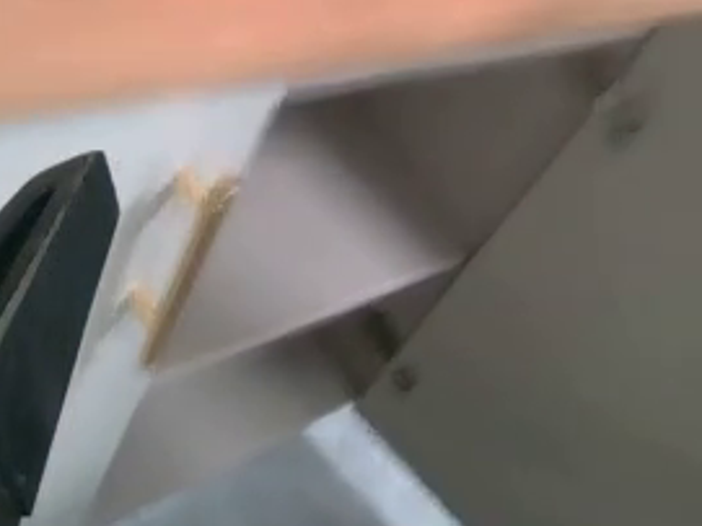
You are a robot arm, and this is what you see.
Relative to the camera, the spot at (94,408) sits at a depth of 53.6 cm.
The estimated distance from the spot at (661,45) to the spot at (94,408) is 47.5 cm.
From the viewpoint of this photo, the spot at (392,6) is 34.4 cm away.
